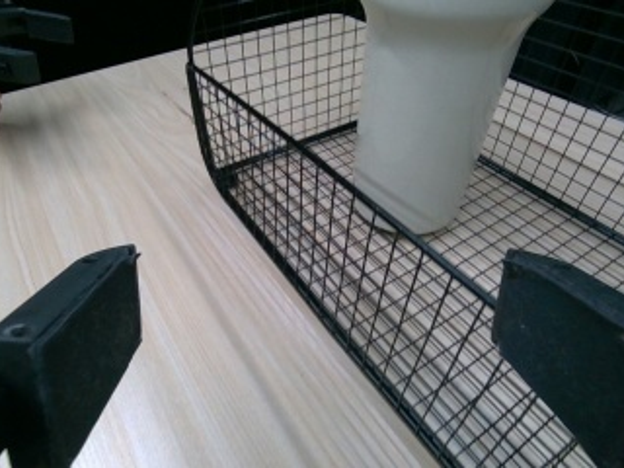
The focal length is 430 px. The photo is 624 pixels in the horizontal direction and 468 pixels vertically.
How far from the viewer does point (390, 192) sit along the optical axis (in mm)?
279

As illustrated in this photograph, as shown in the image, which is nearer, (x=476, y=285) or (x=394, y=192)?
(x=476, y=285)

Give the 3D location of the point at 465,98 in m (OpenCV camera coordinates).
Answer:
(0.079, -0.071, 0.228)

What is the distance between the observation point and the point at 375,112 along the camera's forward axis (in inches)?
9.85

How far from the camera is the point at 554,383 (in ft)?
0.264

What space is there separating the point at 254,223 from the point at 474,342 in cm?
16.0

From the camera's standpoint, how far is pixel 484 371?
23.4 centimetres

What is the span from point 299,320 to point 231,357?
4.6 centimetres

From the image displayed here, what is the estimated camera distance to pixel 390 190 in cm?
27.9

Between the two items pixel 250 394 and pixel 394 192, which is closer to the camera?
pixel 250 394

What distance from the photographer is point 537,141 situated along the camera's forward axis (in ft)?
1.308

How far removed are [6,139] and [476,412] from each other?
18.10 inches

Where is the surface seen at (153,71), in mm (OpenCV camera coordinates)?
(-200, -205, 515)

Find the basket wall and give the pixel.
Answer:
(291, 209)

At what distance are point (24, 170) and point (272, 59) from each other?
0.329m

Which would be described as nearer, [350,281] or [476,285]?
[476,285]

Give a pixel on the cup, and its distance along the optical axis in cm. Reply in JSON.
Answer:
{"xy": [428, 117], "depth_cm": 23.6}

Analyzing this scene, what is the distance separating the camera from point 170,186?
0.346m

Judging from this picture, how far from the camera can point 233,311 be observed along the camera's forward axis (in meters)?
0.257
